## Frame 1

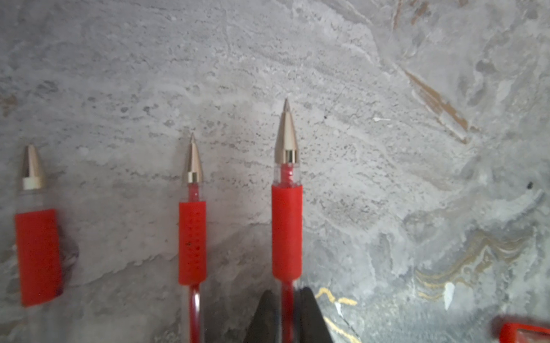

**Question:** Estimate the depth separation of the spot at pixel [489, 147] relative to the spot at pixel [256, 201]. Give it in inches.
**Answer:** It's 0.9 inches farther away.

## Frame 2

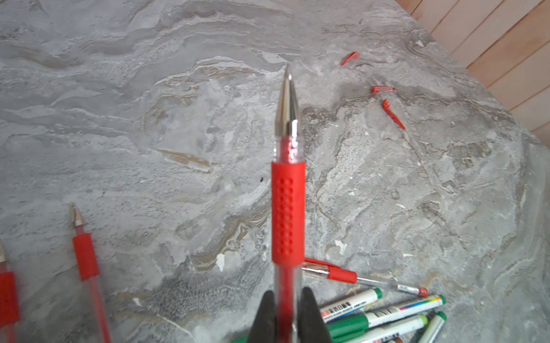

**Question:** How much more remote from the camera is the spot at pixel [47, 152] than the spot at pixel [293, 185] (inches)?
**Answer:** Something like 5.1 inches.

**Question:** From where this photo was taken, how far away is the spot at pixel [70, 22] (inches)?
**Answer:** 10.1 inches or so.

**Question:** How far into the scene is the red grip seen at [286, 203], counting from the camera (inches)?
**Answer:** Close to 2.9 inches.

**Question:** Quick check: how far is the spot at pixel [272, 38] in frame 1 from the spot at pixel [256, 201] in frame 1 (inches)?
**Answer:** Around 2.8 inches.

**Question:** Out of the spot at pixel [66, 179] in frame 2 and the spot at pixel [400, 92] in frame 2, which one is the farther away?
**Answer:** the spot at pixel [400, 92] in frame 2

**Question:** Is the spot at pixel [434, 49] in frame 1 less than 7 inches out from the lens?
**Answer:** Yes.

